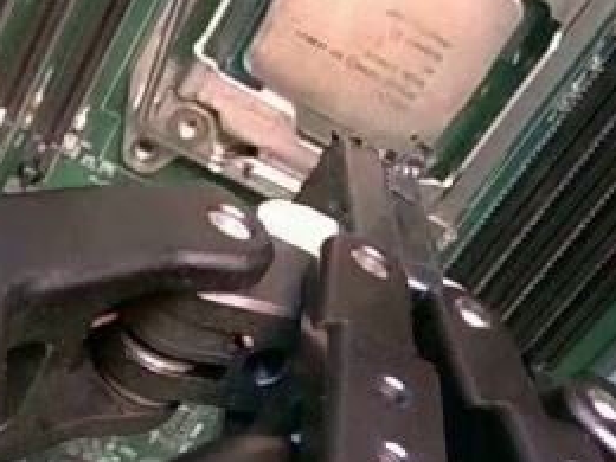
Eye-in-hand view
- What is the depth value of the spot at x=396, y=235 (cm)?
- 13.8 cm
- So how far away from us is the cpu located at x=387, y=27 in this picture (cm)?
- 17.7 cm
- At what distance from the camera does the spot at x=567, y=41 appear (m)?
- 0.188 m
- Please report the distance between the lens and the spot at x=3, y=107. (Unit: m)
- 0.187 m
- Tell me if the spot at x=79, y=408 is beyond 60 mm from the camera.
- Yes
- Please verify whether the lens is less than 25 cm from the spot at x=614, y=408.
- Yes
